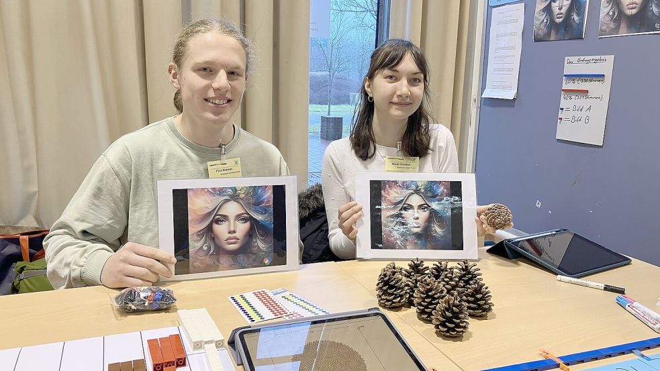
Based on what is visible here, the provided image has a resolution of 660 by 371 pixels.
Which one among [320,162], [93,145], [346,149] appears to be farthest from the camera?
[320,162]

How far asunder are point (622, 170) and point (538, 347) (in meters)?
1.40

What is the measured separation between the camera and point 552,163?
7.86 ft

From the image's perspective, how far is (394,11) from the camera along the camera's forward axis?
2.84 meters

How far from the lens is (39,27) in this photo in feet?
6.79

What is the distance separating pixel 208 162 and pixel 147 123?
1117mm

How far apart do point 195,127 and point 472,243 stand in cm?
96

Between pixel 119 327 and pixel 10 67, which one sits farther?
pixel 10 67

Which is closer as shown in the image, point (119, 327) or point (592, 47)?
point (119, 327)

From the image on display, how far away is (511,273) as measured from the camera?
1.43 m

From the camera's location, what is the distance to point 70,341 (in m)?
0.96

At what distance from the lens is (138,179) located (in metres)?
1.43

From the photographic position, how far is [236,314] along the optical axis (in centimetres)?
109

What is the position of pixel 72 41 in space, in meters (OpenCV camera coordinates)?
(-1.19, -0.66, 2.15)

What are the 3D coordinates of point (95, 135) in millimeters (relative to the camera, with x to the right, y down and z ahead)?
(-1135, -244, 2256)

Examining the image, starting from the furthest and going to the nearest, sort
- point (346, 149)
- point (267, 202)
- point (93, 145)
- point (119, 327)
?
1. point (93, 145)
2. point (346, 149)
3. point (267, 202)
4. point (119, 327)

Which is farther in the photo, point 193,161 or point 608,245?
point 608,245

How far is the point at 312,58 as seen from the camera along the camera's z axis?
9.36 ft

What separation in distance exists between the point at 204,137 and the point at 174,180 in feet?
0.93

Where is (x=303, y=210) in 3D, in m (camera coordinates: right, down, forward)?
(-0.12, 0.11, 2.07)

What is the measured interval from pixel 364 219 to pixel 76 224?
2.77 ft

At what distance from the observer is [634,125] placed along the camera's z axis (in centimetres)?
200

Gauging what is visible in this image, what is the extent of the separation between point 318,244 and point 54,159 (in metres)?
1.33
